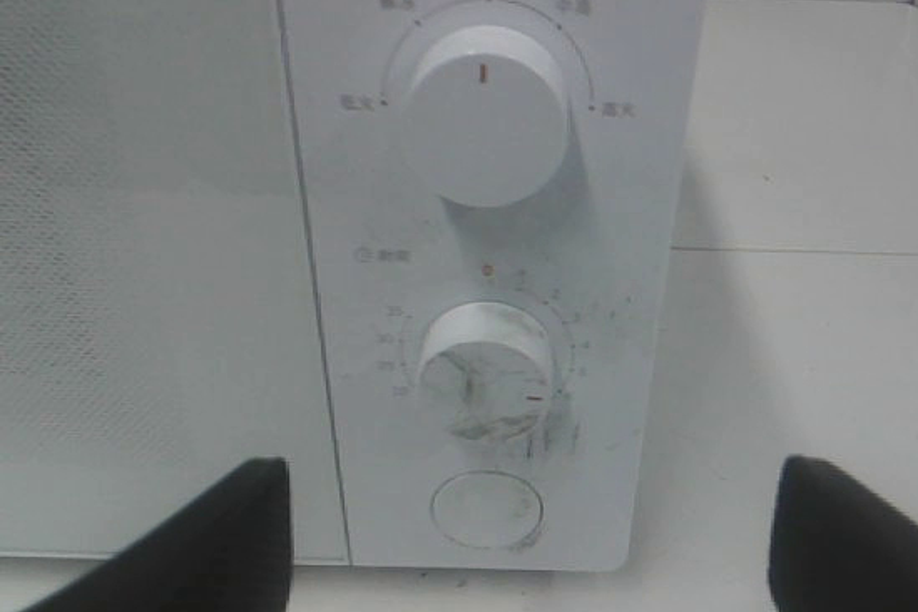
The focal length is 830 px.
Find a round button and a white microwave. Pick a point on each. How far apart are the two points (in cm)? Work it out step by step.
Round button: at (480, 509), depth ≈ 26.7 cm
White microwave: at (340, 183), depth ≈ 20.6 cm
Gap across the image ≈ 10.0 cm
Depth gap = 26.7 − 20.6 = 6.1 cm
Distance = √(gap across the image² + depth gap²) = √(10.0² + 6.1²) = 11.7 cm
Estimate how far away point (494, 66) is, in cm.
17.3
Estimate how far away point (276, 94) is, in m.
0.195
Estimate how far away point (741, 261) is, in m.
0.497
